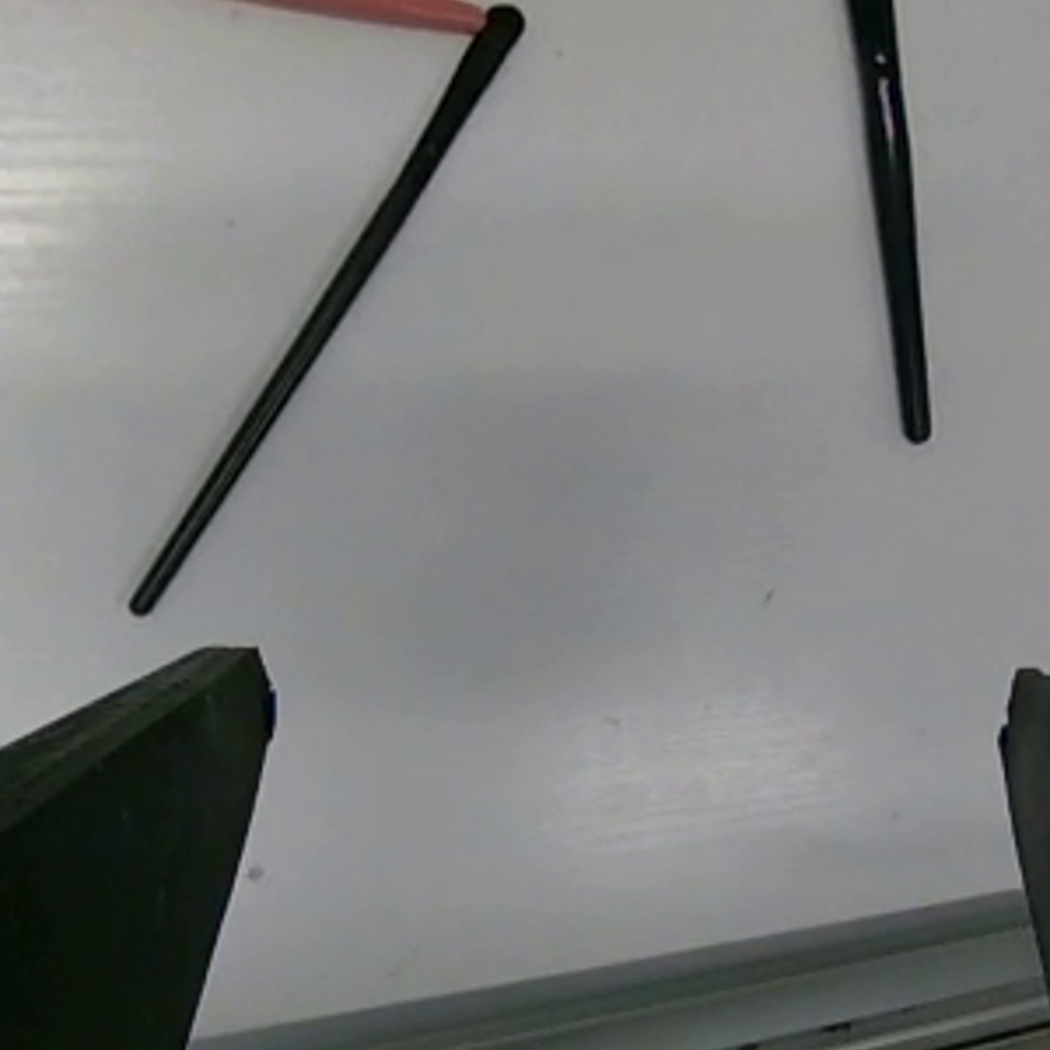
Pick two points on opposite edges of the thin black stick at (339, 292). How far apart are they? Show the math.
True size ~ 17.6 cm
Edges: (142, 615), (514, 9)
Apparent size = sqrt((514 - 142)**2 + (615 - 9)**2) = 711 px
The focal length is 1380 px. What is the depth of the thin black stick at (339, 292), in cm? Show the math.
Depth = focal length * true size / apparent size = 1380 * 17.6 / 711 = 34.2 cm
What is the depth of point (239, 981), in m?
0.367
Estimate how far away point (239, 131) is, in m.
0.327
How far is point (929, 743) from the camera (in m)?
0.435
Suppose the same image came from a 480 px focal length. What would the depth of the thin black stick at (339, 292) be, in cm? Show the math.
Depth = focal length * true size / apparent size = 480 * 17.6 / 711 = 11.9 cm
